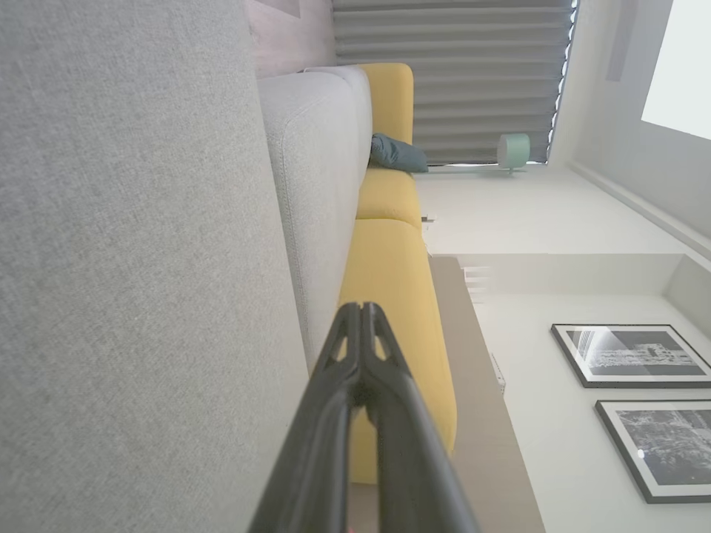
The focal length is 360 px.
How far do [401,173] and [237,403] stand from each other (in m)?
2.306

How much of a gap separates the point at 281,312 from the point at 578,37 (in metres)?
4.033

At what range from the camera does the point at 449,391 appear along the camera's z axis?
883mm

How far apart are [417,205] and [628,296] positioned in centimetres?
140.1

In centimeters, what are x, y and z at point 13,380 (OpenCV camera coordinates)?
(-12.0, 4.0, 12.0)

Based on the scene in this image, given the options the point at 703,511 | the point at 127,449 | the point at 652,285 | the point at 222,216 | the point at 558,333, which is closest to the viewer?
the point at 127,449

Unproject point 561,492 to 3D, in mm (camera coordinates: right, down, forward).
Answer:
(693, 760, 1148)

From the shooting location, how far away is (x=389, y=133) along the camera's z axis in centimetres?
273.2

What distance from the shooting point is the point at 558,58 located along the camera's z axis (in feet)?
10.770

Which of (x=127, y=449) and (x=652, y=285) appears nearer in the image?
(x=127, y=449)

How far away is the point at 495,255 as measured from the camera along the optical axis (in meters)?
2.073

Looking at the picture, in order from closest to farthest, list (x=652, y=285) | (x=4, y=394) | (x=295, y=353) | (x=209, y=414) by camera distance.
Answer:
(x=4, y=394)
(x=209, y=414)
(x=295, y=353)
(x=652, y=285)

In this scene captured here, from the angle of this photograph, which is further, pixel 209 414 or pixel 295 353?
pixel 295 353

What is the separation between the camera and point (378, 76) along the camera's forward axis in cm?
269.4

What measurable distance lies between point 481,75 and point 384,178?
191.2 cm

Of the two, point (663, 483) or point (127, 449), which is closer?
point (127, 449)

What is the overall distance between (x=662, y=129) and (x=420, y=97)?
197.7 centimetres

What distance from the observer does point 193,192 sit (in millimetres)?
229

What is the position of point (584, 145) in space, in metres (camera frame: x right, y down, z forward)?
(2.242, -1.187, 3.514)

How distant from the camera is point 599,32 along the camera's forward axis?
3.132 metres

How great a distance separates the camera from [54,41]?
13.8cm

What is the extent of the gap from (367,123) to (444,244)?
870 mm

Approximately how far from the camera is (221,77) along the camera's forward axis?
279 millimetres
